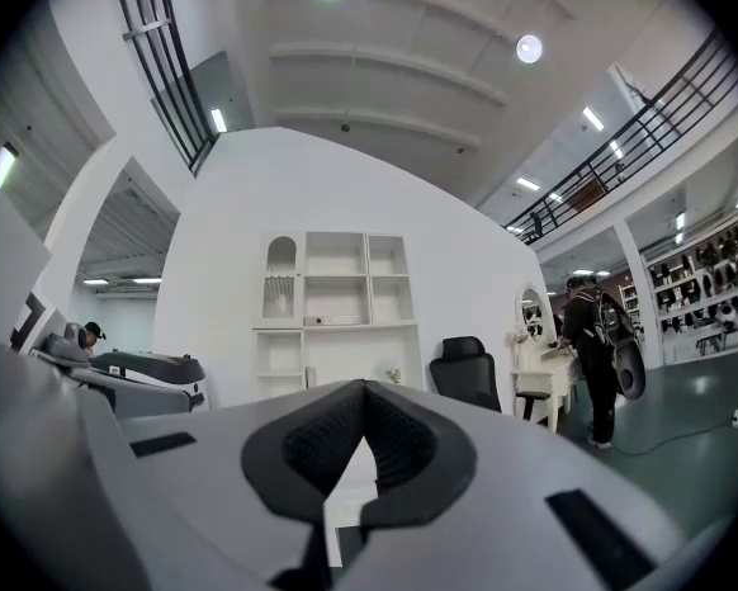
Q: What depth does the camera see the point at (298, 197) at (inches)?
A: about 58.8in
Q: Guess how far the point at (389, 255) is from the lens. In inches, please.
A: about 61.0in
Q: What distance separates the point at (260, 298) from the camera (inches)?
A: about 40.6in
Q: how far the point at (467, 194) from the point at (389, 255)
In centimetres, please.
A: about 534.2cm
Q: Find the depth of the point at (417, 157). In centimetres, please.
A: about 435.4cm
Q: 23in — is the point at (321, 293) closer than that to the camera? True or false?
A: false
